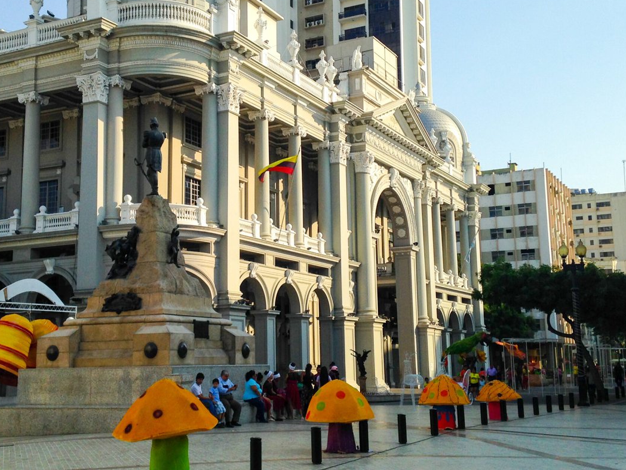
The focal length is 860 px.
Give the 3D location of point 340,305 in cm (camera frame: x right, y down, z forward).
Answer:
(141, 368, 4566)

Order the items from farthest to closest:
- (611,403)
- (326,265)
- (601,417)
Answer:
(326,265) → (611,403) → (601,417)

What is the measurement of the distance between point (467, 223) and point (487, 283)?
400 inches

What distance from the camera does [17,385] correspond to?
77.5 feet

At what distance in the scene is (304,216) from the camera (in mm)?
51334

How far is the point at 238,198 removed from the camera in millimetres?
37526

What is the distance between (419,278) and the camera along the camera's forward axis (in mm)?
54615

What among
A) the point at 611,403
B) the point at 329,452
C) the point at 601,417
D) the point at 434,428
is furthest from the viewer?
the point at 611,403

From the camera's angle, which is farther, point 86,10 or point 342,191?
point 342,191

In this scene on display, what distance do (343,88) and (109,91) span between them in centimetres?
1822

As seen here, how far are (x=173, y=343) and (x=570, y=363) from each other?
52.5m

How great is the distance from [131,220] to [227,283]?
474 cm

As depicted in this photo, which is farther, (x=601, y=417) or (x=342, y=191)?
(x=342, y=191)

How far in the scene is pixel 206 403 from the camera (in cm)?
1952

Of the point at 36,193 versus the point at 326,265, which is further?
the point at 326,265

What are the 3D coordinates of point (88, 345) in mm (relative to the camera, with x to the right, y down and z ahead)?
(-5930, 2917, 22635)

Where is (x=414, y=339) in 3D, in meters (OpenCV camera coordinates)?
(6.07, 6.22, 52.38)

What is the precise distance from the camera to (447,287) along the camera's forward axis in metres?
60.3

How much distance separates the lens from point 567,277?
46.5 meters

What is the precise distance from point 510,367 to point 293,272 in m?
17.8

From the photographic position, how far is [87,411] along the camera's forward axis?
19.8m

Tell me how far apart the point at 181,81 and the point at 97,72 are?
3906 mm

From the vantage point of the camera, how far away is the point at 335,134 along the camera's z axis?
47.6m
